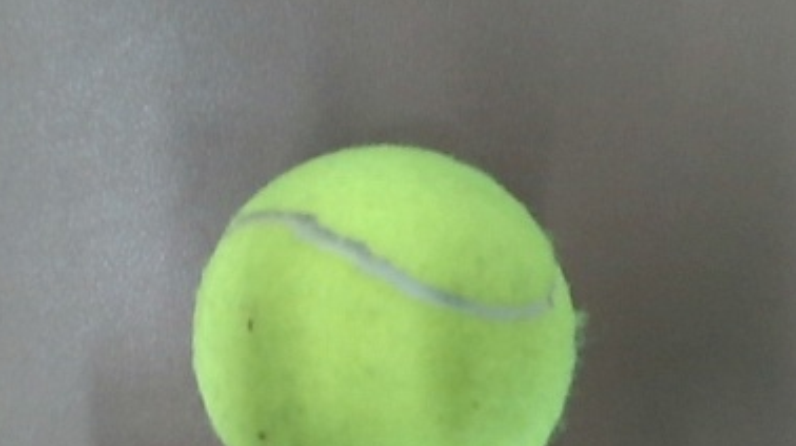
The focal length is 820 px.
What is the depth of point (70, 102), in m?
0.170
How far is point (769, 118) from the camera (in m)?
0.170
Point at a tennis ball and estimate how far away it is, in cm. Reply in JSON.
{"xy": [386, 322], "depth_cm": 11.9}
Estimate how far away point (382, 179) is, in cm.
12.8
